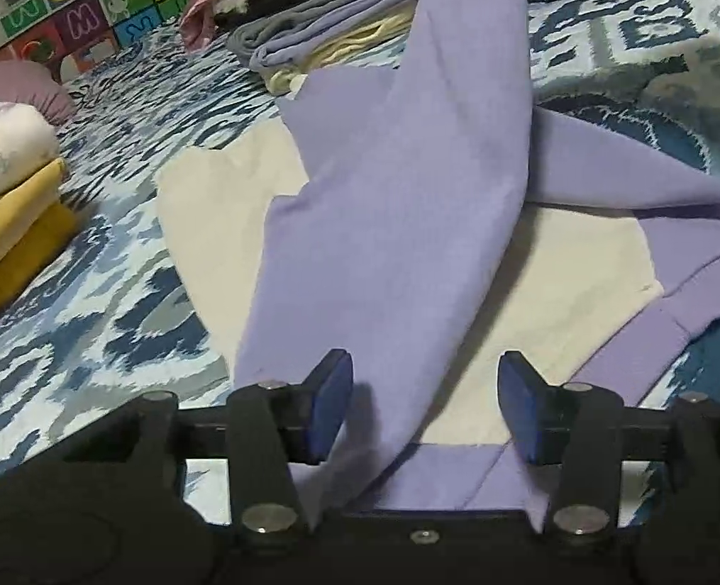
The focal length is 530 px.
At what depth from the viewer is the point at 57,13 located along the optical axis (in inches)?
53.50

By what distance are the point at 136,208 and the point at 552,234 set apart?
35.2cm

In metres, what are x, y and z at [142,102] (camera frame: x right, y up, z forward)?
(-0.413, 0.340, 0.882)

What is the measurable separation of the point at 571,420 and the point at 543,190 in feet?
0.492

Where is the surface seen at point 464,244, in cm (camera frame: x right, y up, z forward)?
(3.8, 1.7, 19.2)

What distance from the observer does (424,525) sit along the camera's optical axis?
2.48 inches

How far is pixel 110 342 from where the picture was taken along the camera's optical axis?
0.275 meters

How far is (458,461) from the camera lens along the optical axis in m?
0.153

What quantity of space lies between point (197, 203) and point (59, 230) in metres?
0.187

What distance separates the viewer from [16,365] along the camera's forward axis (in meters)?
0.299

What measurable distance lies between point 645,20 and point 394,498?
43.0 centimetres

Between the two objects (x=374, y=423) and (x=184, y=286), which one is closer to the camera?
(x=374, y=423)

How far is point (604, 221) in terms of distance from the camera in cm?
20.5

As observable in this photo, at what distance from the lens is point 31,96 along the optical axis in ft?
3.350

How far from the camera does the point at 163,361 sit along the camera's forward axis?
24.4 cm

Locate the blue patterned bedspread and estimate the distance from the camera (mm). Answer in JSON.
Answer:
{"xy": [672, 19], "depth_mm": 350}

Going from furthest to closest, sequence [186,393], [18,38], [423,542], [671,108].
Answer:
1. [18,38]
2. [671,108]
3. [186,393]
4. [423,542]

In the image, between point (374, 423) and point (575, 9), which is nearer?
point (374, 423)
